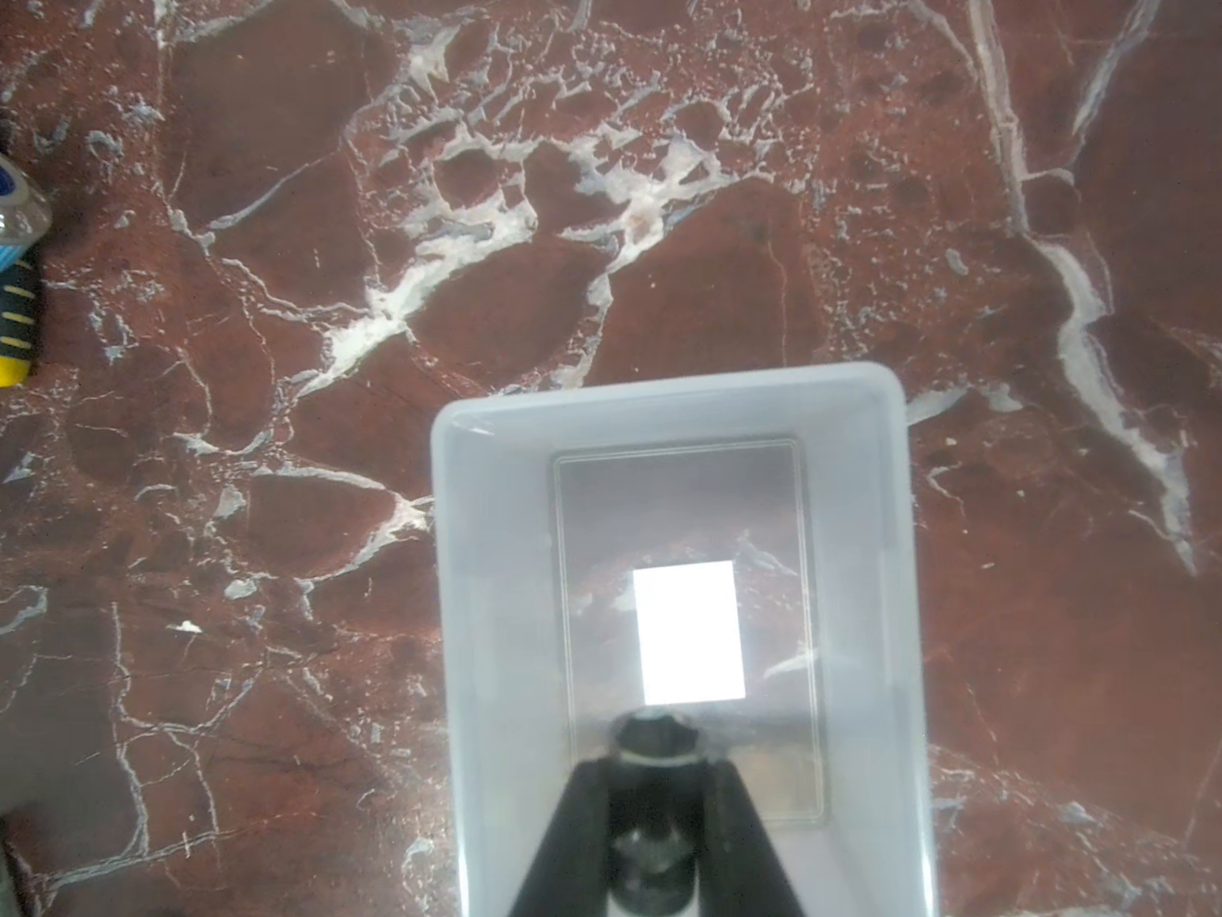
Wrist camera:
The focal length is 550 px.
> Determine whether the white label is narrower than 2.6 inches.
Yes
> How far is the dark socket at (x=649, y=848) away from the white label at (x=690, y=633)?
4.9 inches
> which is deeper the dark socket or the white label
The white label
